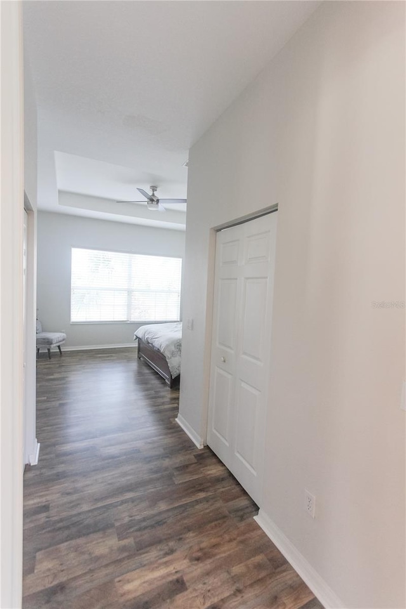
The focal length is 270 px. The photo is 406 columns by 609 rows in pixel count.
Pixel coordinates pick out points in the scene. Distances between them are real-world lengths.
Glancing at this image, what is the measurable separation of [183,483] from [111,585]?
81 cm

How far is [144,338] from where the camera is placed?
509 cm

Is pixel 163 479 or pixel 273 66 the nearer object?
pixel 273 66

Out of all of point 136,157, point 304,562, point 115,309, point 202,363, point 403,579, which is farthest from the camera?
point 115,309

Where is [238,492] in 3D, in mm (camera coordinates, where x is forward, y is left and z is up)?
(2061, -267, -1427)

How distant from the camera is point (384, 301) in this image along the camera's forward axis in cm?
110

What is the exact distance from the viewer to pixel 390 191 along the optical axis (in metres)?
1.08

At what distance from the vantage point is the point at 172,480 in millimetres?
2150

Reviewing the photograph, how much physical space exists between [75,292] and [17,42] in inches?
233

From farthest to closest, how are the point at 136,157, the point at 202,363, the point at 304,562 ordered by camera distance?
1. the point at 136,157
2. the point at 202,363
3. the point at 304,562

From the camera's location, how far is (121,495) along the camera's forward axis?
6.49 ft

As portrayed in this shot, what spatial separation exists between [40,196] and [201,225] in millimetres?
3693

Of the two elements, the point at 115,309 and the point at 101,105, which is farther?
the point at 115,309

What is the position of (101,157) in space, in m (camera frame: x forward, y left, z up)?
(3.19, 1.19, 1.73)

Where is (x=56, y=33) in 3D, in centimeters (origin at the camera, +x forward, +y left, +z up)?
(160, 86, 160)

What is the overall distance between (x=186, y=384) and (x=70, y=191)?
4.43 m

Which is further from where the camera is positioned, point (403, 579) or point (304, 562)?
point (304, 562)

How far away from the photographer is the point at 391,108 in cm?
108

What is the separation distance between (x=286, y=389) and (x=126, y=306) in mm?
5611

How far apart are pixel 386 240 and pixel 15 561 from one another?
5.39ft

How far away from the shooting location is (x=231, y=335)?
2270 millimetres

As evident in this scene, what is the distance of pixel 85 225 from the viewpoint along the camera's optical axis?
19.9 feet

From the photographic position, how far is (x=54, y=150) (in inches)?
121
